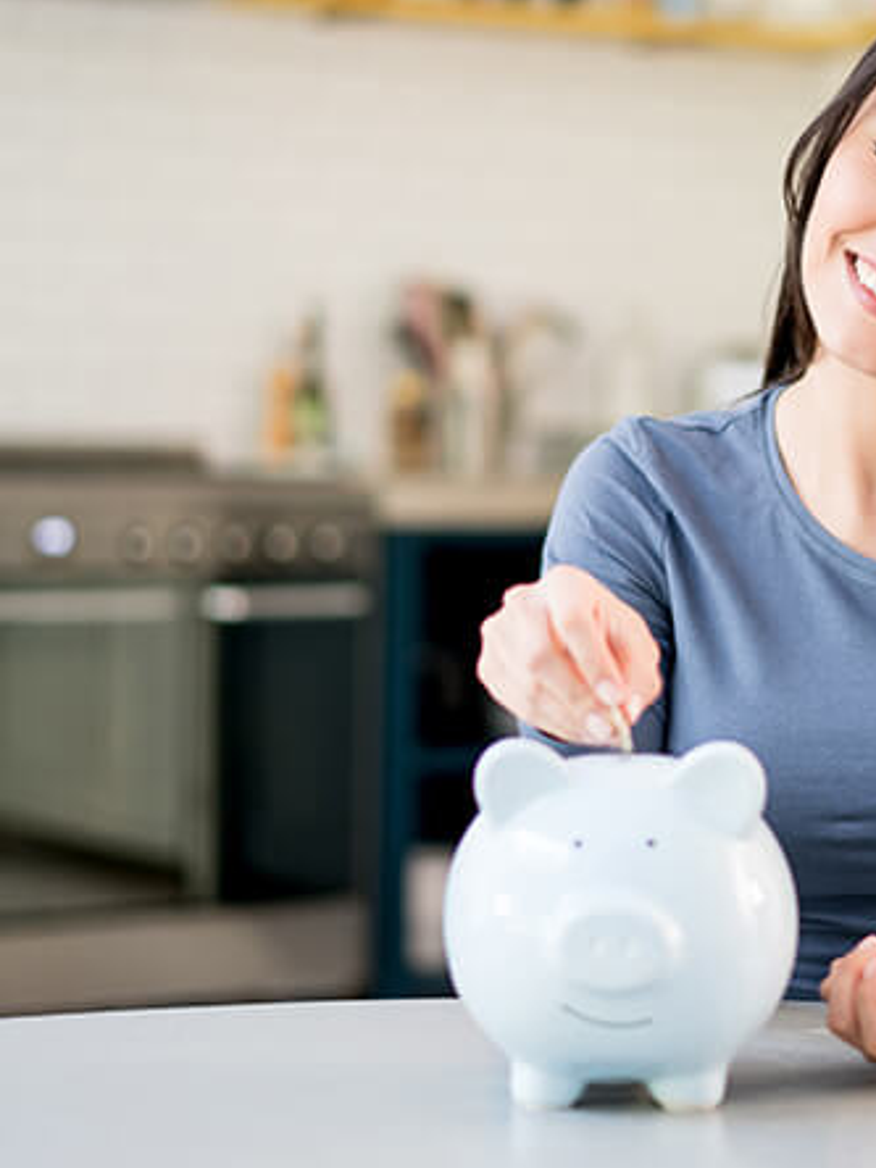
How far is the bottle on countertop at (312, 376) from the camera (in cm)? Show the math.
Edge pixels: (309, 313), (315, 459)
Real span ~ 27.8 cm
Span in the image = sqrt((315 - 309)**2 + (459 - 313)**2) = 146 px
Focal length ~ 2570 px
Depth = focal length * real span / span in the image = 2570 * 27.8 / 146 = 489.4 cm
